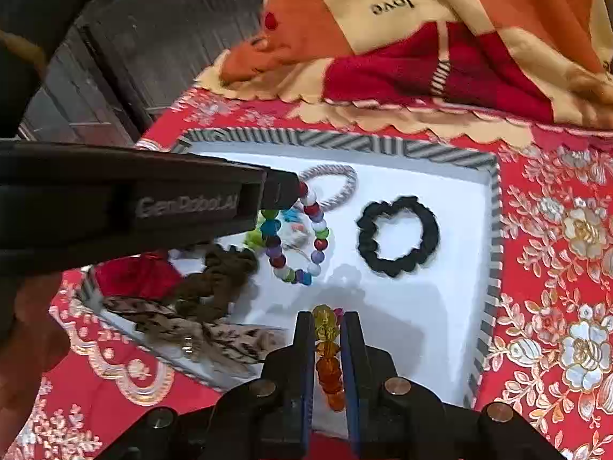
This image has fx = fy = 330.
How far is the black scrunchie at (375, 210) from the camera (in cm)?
25.0
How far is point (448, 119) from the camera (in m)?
0.320
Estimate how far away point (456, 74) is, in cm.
33.1
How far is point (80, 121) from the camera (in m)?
1.227
